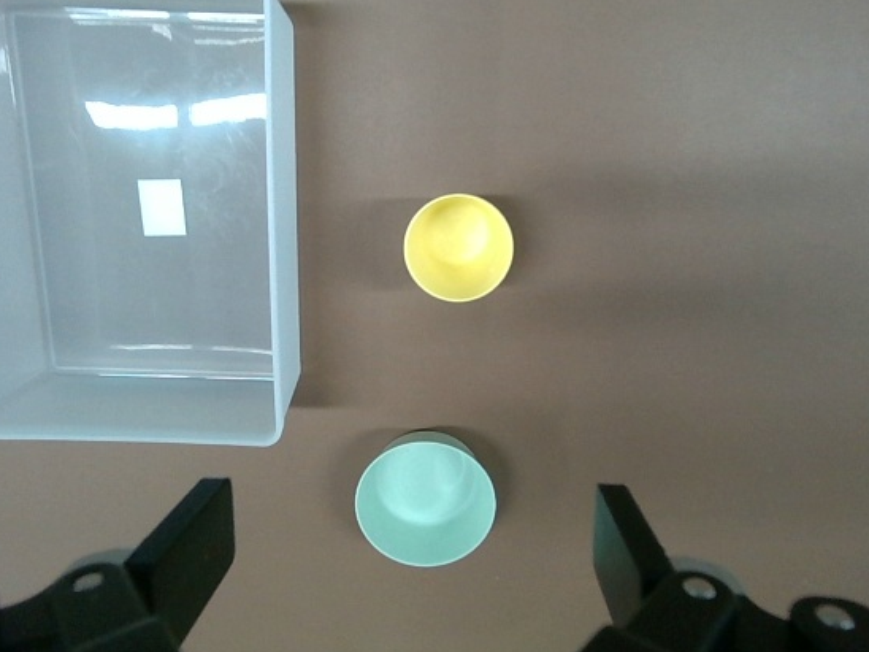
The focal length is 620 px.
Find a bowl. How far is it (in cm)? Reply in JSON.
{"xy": [425, 500], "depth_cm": 56.8}
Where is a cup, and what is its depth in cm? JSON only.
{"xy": [455, 246], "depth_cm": 51.3}
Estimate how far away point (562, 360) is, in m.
0.540
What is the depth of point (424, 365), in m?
0.540
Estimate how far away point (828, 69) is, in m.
0.489
